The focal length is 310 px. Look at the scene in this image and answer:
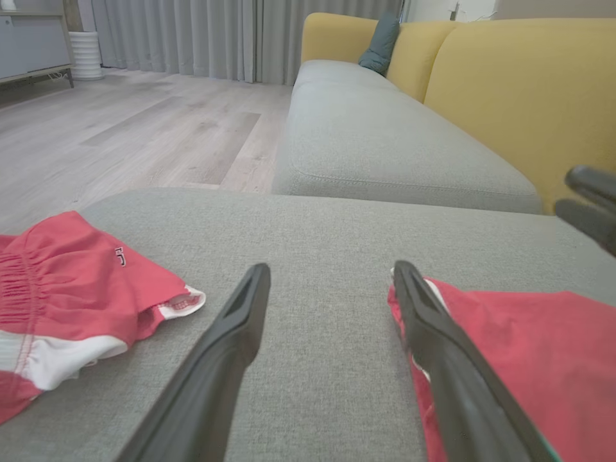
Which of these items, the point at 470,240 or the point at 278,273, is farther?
the point at 470,240

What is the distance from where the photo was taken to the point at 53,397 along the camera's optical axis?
0.180 metres

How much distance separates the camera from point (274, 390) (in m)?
0.187

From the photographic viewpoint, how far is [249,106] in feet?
8.179

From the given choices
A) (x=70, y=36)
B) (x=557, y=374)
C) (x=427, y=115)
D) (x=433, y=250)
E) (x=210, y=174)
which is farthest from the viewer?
(x=70, y=36)

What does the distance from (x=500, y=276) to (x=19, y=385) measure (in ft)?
1.173

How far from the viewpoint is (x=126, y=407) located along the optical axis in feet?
0.581

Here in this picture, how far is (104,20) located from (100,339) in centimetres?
421.1

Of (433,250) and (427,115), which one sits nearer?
(433,250)

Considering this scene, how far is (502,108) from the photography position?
855 millimetres

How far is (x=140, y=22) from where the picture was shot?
324.7 centimetres

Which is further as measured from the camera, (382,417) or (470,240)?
(470,240)

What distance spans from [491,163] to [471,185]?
12.5 centimetres

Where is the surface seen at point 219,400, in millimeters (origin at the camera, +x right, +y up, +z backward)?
(-19, -36, -66)

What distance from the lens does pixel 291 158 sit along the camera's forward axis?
0.652m

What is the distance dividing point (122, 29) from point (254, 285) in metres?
4.221

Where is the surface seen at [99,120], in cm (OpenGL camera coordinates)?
(-119.5, 63.6, -187.4)

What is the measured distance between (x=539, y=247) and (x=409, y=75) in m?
1.634

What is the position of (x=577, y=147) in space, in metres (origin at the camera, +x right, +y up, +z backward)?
(0.548, 0.171, -0.593)

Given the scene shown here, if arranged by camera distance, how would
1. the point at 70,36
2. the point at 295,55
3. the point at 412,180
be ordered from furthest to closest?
the point at 295,55, the point at 70,36, the point at 412,180

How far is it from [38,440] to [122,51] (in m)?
4.173

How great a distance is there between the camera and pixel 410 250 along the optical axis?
12.32 inches

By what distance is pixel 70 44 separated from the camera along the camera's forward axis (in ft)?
8.001
